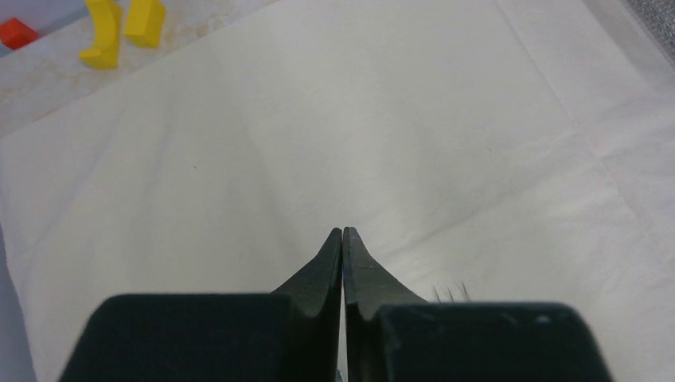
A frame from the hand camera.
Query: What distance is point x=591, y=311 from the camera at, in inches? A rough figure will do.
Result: 11
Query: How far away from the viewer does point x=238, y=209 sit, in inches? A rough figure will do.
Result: 13
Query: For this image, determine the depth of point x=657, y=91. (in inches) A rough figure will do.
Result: 12
